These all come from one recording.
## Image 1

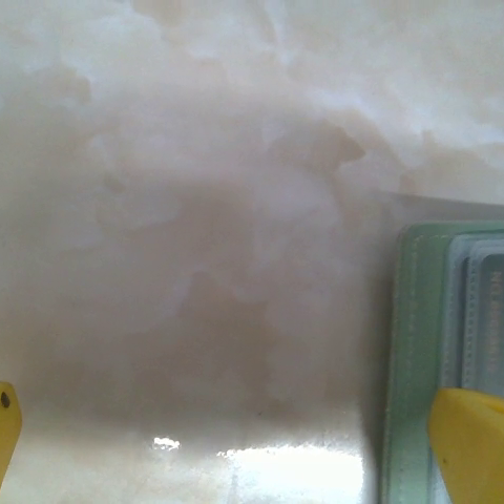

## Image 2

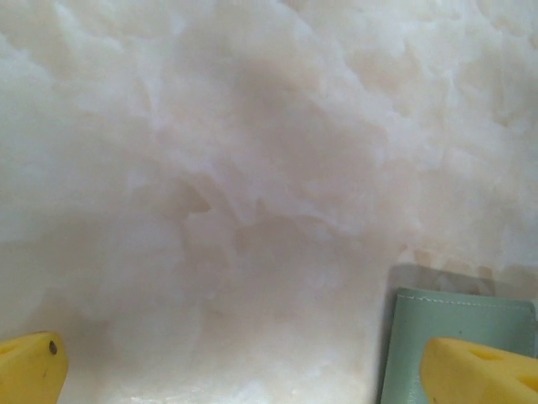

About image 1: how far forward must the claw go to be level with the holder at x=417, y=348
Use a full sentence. The axial distance from the jaws to the holder at x=417, y=348 is 1.4 centimetres.
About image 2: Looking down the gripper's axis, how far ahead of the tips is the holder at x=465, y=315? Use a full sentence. The approach depth from the fingertips to the holder at x=465, y=315 is about 3.7 centimetres.
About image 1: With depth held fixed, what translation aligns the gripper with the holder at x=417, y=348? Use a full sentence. The end effector points straight at the holder at x=417, y=348 after shifting 4.9 centimetres right and 0.5 centimetres up.
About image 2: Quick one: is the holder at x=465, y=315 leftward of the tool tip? No.
